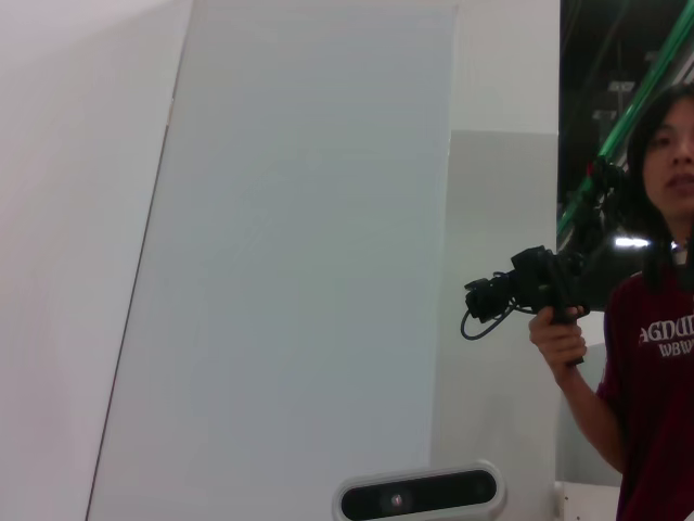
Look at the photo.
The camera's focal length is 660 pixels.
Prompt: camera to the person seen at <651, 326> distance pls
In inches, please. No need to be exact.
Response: The camera is 42 inches from the person seen at <651, 326>.

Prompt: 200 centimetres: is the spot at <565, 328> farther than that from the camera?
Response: no

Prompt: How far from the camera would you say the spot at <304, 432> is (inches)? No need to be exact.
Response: Close to 31 inches.

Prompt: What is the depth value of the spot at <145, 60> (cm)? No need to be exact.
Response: It's roughly 85 centimetres from the lens.

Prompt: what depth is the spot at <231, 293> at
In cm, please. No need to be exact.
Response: 85 centimetres or so.

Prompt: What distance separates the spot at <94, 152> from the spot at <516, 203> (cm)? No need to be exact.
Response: About 133 centimetres apart.

